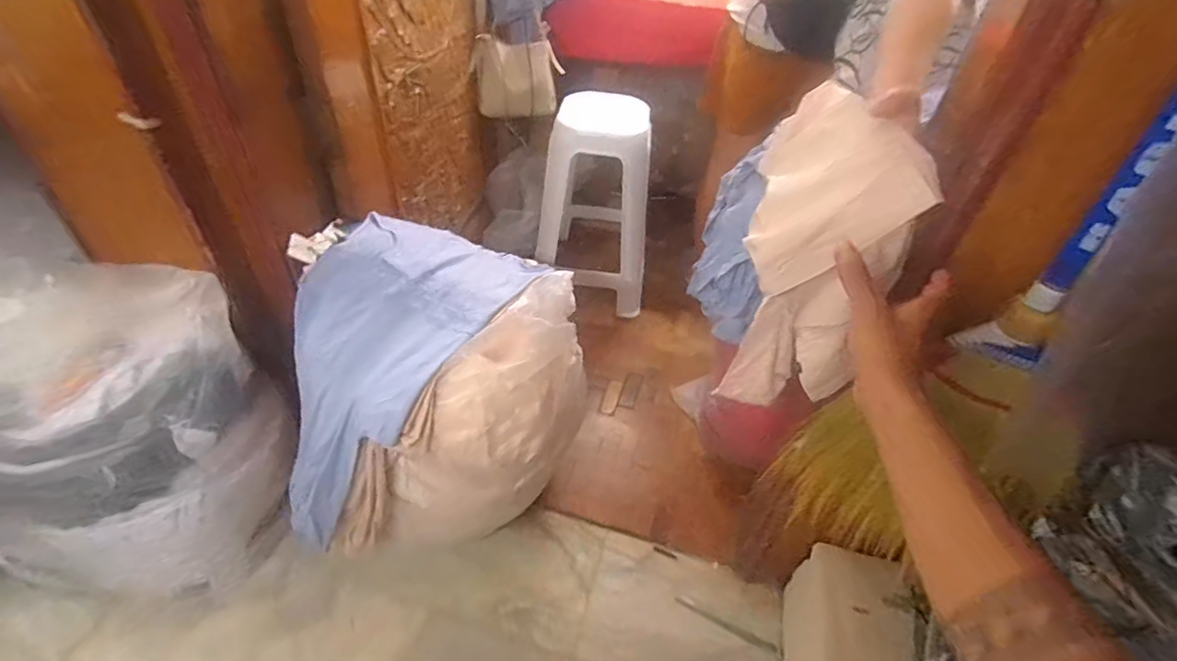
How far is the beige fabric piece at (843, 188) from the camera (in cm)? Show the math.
Opposite edges: (745, 249), (919, 142)
Physical size ≈ 22.7 cm
Apparent size = sqrt((919 - 745)^2 + (249 - 142)^2) = 204 px
Focal length ≈ 540 px
Depth = focal length * physical size / apparent size = 540 * 22.7 / 204 = 60.1 cm
